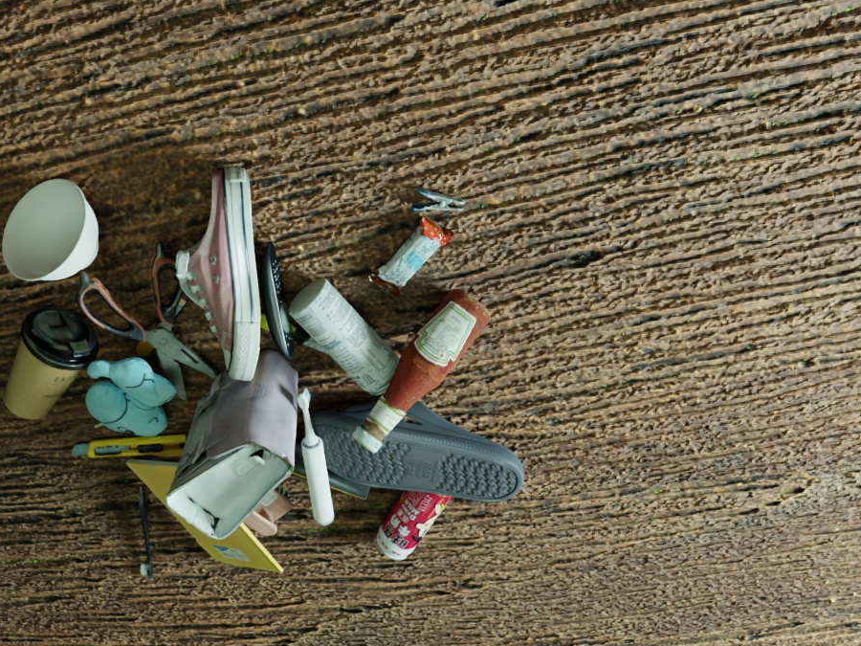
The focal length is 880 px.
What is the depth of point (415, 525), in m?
1.117
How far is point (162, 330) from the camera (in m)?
1.015
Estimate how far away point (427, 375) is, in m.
0.963
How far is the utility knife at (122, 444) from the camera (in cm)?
114.8
